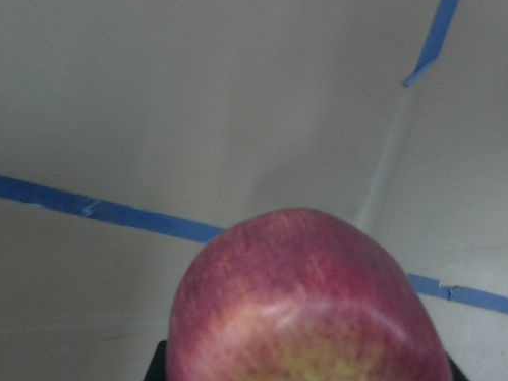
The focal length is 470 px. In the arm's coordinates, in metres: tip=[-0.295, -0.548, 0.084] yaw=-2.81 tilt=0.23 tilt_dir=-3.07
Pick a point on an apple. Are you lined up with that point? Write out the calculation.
Apple: at (300, 329)
Where the gripper would land: (246, 271)
Gap right in the picture: about -0.010 m (measured in the arm's xy plane; from this camera angle, the point appears right of the landing spot)
Gap up in the picture: about 0.031 m (measured in the arm's xy plane; from this camera angle, the point appears below the landing spot)
Picture right, in the arm's axes = (cos(yaw), sin(yaw)) = (cos(-2.81), sin(-2.81)) = (-0.946, -0.326)
Picture up, in the arm's axes = (-sin(yaw), cos(yaw)) = (0.326, -0.946)
Move = gap right * picture right + gap up * picture up = -0.010 * (-0.946, -0.326) + 0.031 * (0.326, -0.946) = (0.020, -0.026) m
Target = tip + move = (-0.295, -0.548) + (0.020, -0.026) = (-0.275, -0.574) m
Length of the move = sqrt(0.020^2 + (-0.026)^2) = 0.033 m
Lined up (within 0.02 m)? 0.033 >= 0.02, so no
